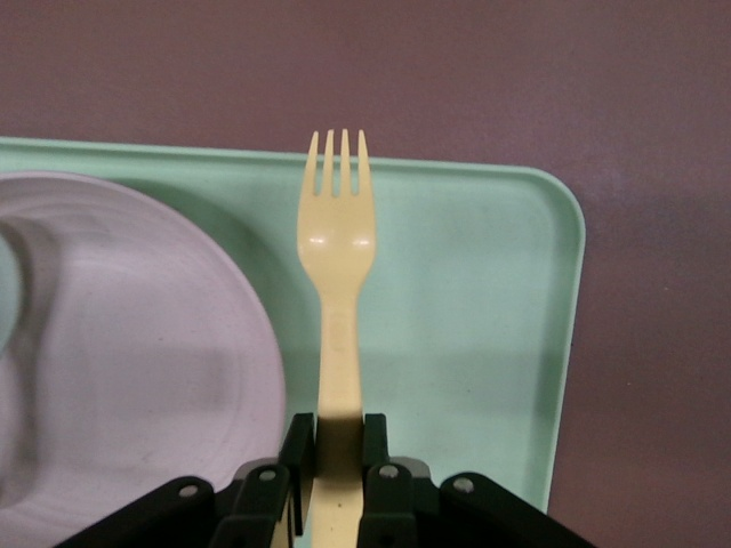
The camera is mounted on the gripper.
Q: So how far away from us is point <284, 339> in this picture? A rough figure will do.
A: About 23 cm from the camera.
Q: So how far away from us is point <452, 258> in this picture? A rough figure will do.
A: About 22 cm from the camera.
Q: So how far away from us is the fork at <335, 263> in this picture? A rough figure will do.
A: About 17 cm from the camera.
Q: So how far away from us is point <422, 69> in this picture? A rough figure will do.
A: About 21 cm from the camera.
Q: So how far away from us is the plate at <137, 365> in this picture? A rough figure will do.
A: About 22 cm from the camera.
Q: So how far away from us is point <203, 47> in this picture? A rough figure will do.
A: About 20 cm from the camera.
